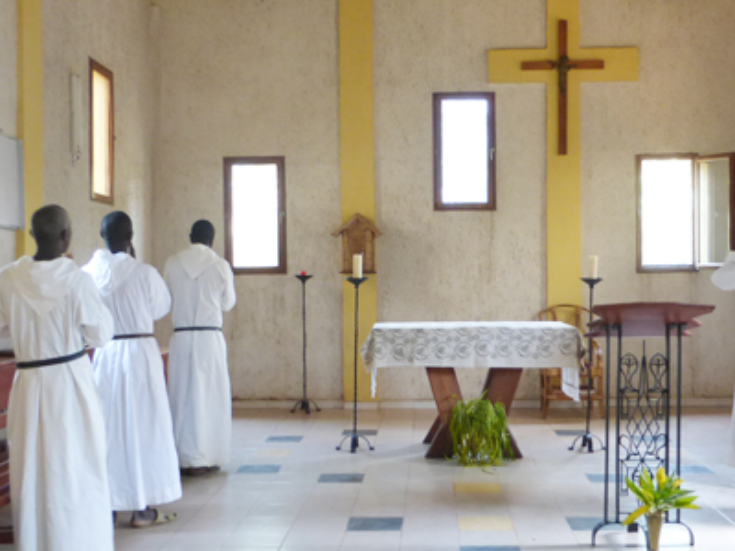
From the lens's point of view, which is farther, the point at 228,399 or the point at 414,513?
the point at 228,399

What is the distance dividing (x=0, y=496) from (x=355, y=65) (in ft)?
19.4

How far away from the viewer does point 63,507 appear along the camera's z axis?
3.95 meters

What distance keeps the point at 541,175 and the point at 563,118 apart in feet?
1.97

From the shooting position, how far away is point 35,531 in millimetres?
3978

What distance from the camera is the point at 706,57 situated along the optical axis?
8.99 metres

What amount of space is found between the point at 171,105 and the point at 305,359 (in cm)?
289

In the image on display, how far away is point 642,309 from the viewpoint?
178 inches

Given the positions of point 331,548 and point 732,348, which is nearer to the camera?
point 331,548

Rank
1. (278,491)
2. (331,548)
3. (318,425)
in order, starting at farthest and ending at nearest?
(318,425) > (278,491) > (331,548)

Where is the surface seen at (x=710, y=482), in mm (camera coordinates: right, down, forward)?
(2229, 1345, 5843)

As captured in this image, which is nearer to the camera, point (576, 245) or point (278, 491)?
point (278, 491)

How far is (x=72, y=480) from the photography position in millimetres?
3959

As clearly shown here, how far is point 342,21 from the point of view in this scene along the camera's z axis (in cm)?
917

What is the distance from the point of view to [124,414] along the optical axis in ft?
17.2

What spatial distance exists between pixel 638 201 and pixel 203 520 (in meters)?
5.67

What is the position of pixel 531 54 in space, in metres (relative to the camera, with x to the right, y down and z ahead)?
(1.64, -2.20, 9.03)

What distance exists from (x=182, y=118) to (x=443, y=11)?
2.83 metres

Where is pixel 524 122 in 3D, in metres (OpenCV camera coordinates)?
(1.57, -1.54, 9.10)

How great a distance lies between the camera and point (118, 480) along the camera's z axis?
5101 millimetres

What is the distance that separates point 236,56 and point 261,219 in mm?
1665

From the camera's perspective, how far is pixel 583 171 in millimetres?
9033

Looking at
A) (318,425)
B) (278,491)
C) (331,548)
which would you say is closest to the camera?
(331,548)
